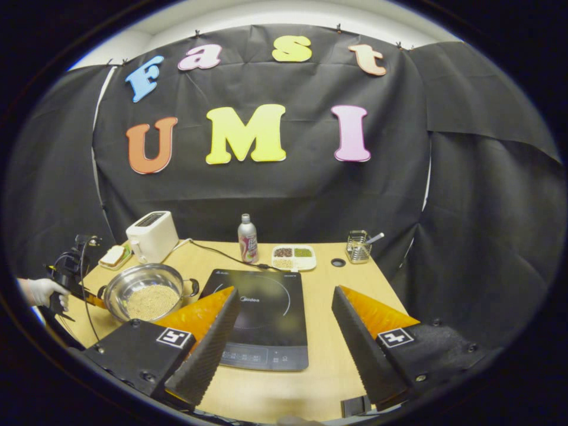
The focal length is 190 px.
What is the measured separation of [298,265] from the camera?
2.048ft

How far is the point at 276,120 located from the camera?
71.5cm

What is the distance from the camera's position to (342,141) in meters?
0.72

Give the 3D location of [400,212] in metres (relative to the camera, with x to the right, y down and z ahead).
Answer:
(0.574, -0.009, 0.819)

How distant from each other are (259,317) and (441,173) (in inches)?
37.38

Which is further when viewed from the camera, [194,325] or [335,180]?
[335,180]

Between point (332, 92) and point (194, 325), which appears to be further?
point (332, 92)

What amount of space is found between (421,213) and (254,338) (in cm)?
97.3

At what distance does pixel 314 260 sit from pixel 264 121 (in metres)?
0.66

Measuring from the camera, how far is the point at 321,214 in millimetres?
841

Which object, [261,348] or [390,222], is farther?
[390,222]

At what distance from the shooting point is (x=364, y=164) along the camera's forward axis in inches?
29.57

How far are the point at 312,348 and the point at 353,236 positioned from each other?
0.47 meters

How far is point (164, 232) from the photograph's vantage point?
65.4 cm

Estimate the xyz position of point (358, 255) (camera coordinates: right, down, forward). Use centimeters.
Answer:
(26.7, 17.0, 63.0)

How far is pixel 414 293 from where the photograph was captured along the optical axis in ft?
2.57

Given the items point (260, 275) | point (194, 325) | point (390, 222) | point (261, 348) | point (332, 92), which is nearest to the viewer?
point (194, 325)

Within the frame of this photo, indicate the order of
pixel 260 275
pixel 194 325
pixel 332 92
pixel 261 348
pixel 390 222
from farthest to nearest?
pixel 390 222, pixel 332 92, pixel 260 275, pixel 261 348, pixel 194 325

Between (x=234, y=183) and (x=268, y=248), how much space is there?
34.3cm

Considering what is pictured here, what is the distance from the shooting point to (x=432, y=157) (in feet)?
2.20

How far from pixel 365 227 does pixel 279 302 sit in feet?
2.05

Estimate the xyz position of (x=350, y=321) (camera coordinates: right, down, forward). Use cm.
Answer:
(4.0, 7.4, 9.3)

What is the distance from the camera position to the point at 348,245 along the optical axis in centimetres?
68.8
